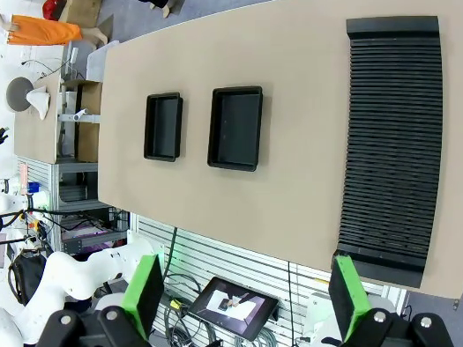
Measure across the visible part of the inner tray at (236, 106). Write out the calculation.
Actual size ≈ 19.2 cm
Edge pixels: (232, 169), (238, 87)
Apparent size = √((238 - 232)² + (169 - 87)²) = 82 px
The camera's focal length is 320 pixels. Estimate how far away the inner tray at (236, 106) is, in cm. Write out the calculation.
Depth = focal length · actual size / apparent size = 320 · 19.2 / 82 = 74.9 cm
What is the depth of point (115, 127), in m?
1.052
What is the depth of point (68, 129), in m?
2.339
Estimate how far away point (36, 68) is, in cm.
288.5
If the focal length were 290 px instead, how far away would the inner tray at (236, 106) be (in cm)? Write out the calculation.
Depth = focal length · actual size / apparent size = 290 · 19.2 / 82 = 67.9 cm
